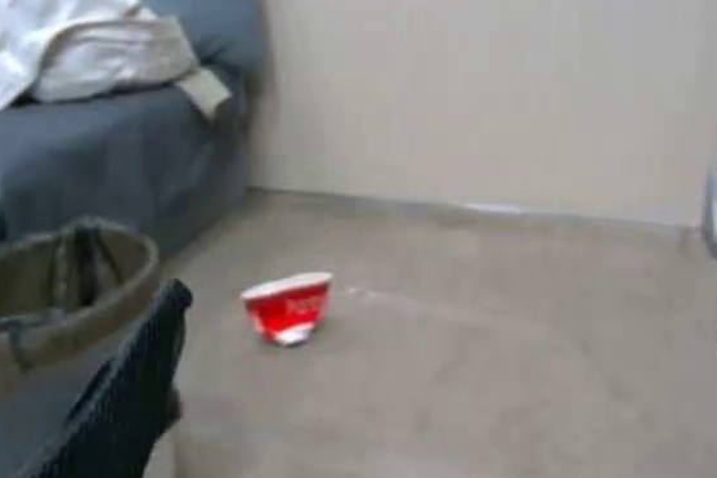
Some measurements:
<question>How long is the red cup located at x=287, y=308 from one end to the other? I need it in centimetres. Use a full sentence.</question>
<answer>Judging from the image, the red cup located at x=287, y=308 is about 14 centimetres long.</answer>
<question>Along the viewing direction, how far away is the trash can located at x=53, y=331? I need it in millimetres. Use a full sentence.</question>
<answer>From the lens, the trash can located at x=53, y=331 is about 644 millimetres away.</answer>
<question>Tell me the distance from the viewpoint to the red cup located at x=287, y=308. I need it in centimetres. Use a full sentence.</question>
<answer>The red cup located at x=287, y=308 has a depth from the camera of 112 centimetres.</answer>
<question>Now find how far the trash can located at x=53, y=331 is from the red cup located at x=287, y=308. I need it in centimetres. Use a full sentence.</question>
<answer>A string stretched from the red cup located at x=287, y=308 to the trash can located at x=53, y=331 would measure 50 centimetres.</answer>
